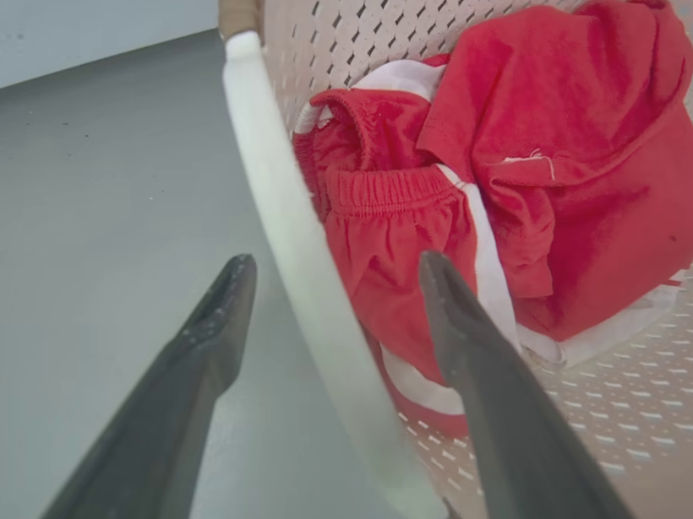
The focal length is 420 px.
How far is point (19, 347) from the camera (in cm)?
23.2
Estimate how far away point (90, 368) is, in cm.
23.6
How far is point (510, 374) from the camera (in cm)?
6.8
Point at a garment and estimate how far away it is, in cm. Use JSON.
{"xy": [503, 155], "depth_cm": 22.3}
